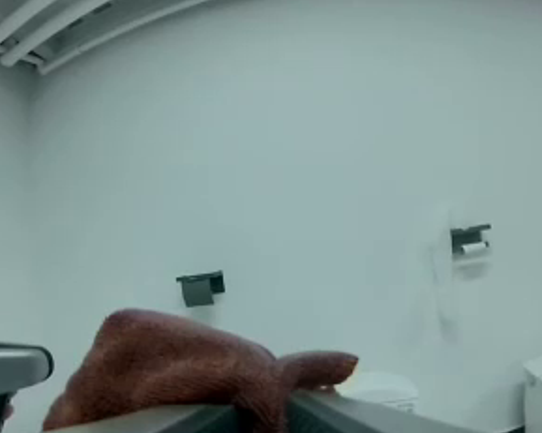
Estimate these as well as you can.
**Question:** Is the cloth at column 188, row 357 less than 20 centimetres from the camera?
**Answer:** Yes

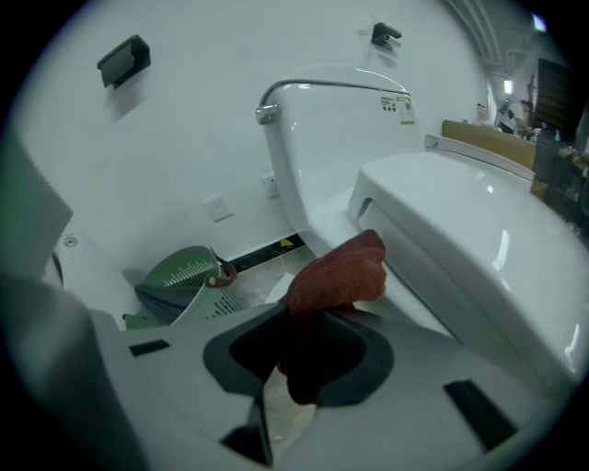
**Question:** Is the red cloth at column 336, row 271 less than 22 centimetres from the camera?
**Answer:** Yes

